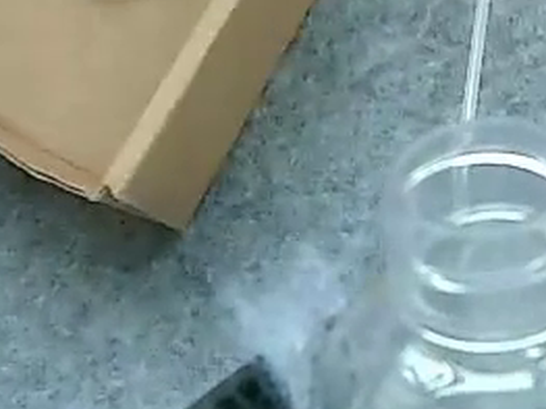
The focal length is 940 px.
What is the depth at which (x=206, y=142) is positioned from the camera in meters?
0.22

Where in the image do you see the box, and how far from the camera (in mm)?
(256,21), 209 mm

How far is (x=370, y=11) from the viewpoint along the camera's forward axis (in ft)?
0.76

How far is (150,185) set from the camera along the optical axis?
20.3cm

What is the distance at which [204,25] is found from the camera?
196 millimetres

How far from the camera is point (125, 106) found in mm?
242

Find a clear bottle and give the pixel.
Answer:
[493, 312]

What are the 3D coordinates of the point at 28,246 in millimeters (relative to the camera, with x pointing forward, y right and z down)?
(243, -60, 10)

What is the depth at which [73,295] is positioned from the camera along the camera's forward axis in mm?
237

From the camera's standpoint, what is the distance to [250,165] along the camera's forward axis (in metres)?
0.23

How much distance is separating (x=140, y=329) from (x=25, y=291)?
0.03 meters

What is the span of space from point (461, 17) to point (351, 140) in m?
0.04

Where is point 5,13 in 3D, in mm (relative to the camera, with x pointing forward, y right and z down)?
(257, -69, -50)

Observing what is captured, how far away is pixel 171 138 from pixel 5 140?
45 mm

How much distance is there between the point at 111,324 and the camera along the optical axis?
23.2 centimetres

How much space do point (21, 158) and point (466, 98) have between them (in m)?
0.10
